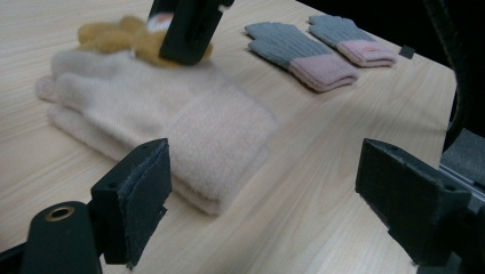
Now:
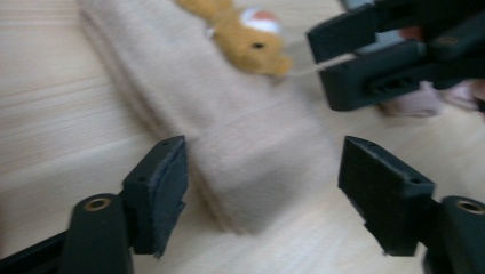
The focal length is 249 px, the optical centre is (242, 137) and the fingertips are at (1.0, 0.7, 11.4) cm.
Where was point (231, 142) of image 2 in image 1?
[180, 136]
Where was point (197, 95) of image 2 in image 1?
[141, 111]
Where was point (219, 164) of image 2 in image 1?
[176, 156]
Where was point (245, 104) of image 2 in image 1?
[182, 104]
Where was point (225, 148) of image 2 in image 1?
[177, 143]
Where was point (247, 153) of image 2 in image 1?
[195, 140]
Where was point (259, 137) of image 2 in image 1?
[202, 125]
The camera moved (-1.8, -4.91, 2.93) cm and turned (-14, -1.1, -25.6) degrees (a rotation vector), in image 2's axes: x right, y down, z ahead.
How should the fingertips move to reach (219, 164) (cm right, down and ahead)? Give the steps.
Same point in image 1: (176, 156)
Lens distortion: small
With the camera's turn undone = (176, 156) rotated by (14, 1.1, 25.6) degrees = (191, 67)
Parallax in y = 67 - 164 = -97 px
Pixels from centre = 67 - 137 = -70 px
Depth = (focal length * move down - pixels from centre * move ahead) / parallax = (249 * (-4.91) - (-70) * 2.93) / (-97) = (-1222.59 - (-205.1)) / (-97) = -1017.49 / (-97) = 10.5 cm
Right of the camera = (x - centre x) * depth / focal length = (219 - 242) * 10.5 / 249 = -1.0 cm
Down from the camera = (y - centre y) * depth / focal length = (164 - 137) * 10.5 / 249 = 1.1 cm
From the fingertips = (right, down, depth) - fingertips = (-1.0, 1.1, 10.5) - (1.0, 0.7, 11.4) = (-2.0, 0.4, -0.9) cm
Between the fingers? yes
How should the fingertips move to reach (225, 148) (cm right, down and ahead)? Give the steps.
Same point in image 1: (177, 143)
Lens distortion: small
With the camera's turn undone = (177, 143) rotated by (14, 1.1, 25.6) degrees = (197, 54)
Parallax in y = 54 - 148 = -94 px
Pixels from centre = 54 - 137 = -83 px
Depth = (focal length * move down - pixels from centre * move ahead) / parallax = (249 * (-4.91) - (-83) * 2.93) / (-94) = (-1222.59 - (-243.19)) / (-94) = -979.4 / (-94) = 10.4 cm
Right of the camera = (x - centre x) * depth / focal length = (225 - 242) * 10.4 / 249 = -0.7 cm
Down from the camera = (y - centre y) * depth / focal length = (148 - 137) * 10.4 / 249 = 0.5 cm
From the fingertips = (right, down, depth) - fingertips = (-0.7, 0.5, 10.4) - (1.0, 0.7, 11.4) = (-1.7, -0.2, -1.0) cm
Between the fingers? yes
